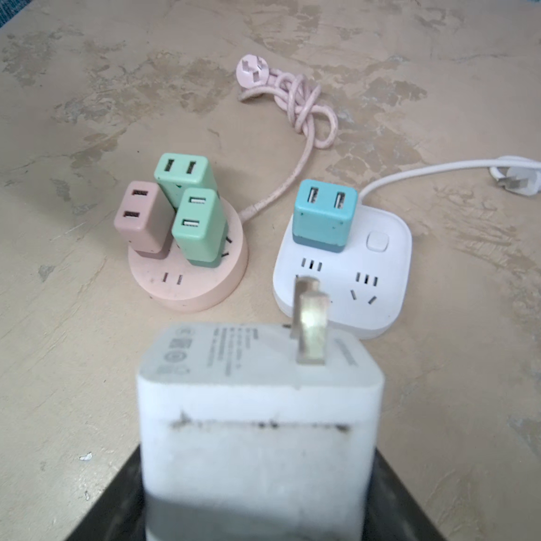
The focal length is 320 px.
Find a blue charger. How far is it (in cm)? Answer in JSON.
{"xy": [323, 214], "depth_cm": 20.9}
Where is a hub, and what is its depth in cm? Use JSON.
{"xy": [198, 291], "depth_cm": 24.8}
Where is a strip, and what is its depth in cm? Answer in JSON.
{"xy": [392, 286], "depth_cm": 23.1}
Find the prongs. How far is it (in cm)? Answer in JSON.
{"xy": [311, 326], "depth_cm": 6.9}
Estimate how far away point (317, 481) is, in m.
0.067
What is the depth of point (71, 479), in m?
0.234
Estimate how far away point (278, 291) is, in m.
0.241
